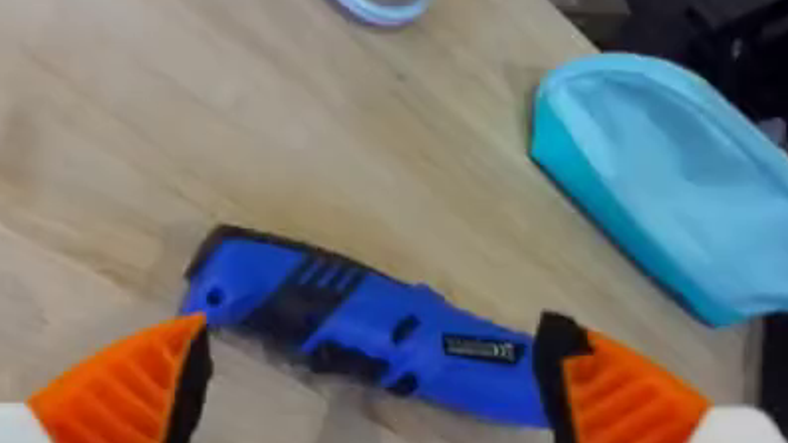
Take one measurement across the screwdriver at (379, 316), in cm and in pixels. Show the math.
True size ≈ 4.4 cm
Opposite edges: (357, 378), (393, 279)
Size in the image = √((393 − 357)² + (378 − 279)²) = 105 px
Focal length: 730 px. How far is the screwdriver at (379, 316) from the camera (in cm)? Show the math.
Depth = focal length × true size ÷ size in the image = 730 × 4.4 ÷ 105 = 30.6 cm
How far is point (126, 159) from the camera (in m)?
0.291
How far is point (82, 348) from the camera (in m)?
0.267
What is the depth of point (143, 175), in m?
0.294
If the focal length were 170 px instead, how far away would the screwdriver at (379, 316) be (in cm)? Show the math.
Depth = focal length × true size ÷ size in the image = 170 × 4.4 ÷ 105 = 7.1 cm
